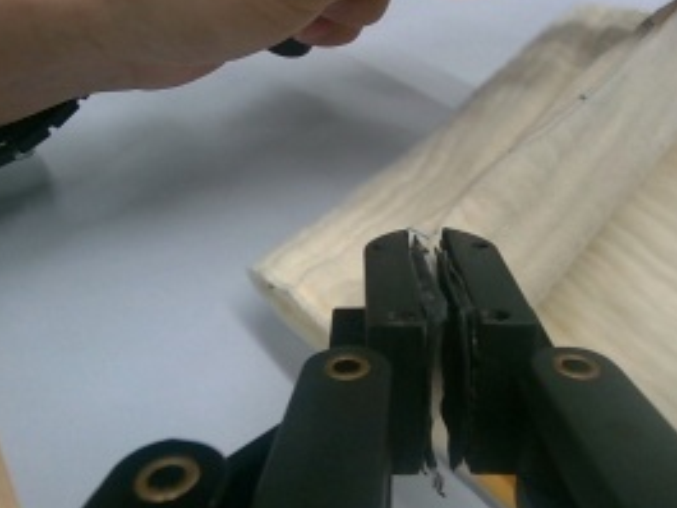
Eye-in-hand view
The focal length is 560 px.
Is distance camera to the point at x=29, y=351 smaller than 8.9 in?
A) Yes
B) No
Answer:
A
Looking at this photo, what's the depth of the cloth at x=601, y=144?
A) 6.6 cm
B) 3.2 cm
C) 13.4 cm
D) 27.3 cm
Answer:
C
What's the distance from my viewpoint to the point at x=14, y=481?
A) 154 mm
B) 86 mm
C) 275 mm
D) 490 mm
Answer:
A
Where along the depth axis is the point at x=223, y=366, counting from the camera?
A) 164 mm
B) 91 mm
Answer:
A
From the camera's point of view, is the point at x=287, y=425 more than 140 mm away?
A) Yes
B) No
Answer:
B
